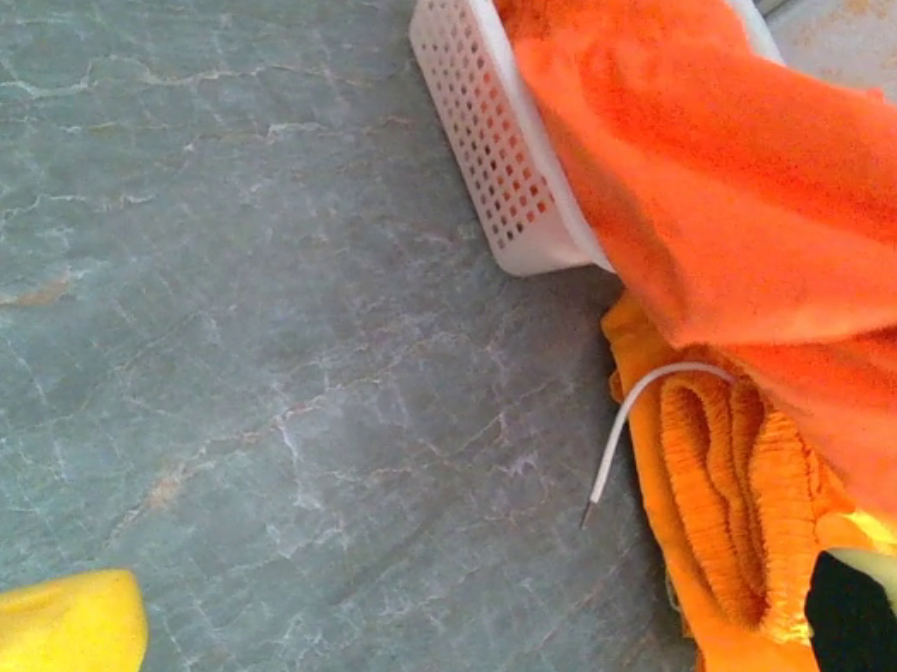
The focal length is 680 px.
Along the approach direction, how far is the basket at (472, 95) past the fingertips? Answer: approximately 362 millimetres
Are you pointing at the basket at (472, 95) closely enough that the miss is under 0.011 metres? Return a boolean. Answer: false
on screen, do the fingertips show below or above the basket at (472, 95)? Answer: below
